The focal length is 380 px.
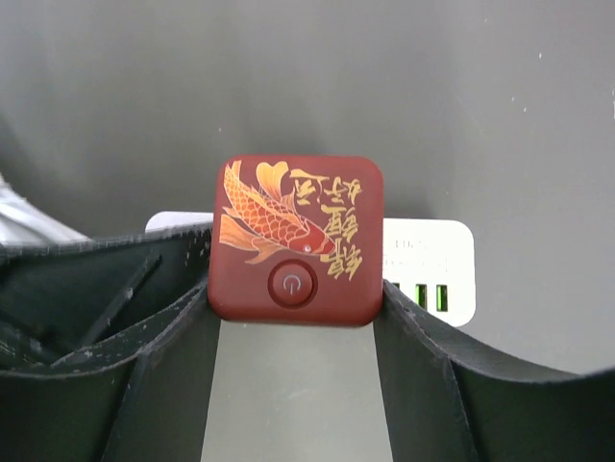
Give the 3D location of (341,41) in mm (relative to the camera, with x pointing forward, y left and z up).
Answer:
(206, -19, 106)

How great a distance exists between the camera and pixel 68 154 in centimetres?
21.6

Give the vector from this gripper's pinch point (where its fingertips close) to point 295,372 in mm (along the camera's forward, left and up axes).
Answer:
(80, 4, -64)

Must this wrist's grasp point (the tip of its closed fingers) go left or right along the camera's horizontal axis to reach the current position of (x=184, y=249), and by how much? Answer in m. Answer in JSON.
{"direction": "left", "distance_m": 0.049}

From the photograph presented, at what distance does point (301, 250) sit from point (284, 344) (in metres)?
0.124

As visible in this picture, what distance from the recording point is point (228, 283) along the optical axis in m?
0.120

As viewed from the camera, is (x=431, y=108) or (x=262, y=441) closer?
(x=431, y=108)

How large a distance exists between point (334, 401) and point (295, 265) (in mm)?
148

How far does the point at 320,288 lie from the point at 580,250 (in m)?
0.183

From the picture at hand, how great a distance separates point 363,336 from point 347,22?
17.8cm

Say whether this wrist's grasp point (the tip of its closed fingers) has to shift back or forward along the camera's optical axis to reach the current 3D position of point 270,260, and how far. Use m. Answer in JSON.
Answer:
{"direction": "back", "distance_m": 0.030}

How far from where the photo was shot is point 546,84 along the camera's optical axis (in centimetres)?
20.6

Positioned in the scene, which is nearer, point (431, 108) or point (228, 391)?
point (431, 108)

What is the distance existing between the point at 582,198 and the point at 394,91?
0.124 m

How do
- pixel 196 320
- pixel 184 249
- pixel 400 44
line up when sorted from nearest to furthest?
1. pixel 196 320
2. pixel 184 249
3. pixel 400 44

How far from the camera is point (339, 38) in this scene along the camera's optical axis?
20.6cm

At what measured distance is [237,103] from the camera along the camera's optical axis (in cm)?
21.1

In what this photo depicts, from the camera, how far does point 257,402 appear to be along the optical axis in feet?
0.761

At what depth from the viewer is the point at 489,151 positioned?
211mm

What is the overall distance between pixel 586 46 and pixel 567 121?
0.132ft

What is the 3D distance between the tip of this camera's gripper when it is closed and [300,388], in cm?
11.0

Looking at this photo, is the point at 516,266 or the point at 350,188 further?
the point at 516,266

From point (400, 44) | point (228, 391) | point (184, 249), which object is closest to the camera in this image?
point (184, 249)

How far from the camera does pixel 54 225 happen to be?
21.2 centimetres

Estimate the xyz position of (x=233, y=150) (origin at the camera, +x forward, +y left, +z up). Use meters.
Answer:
(0.214, 0.042, 0.047)

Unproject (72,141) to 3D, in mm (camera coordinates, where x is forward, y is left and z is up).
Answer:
(215, 136, 54)

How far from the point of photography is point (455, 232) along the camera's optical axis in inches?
8.01
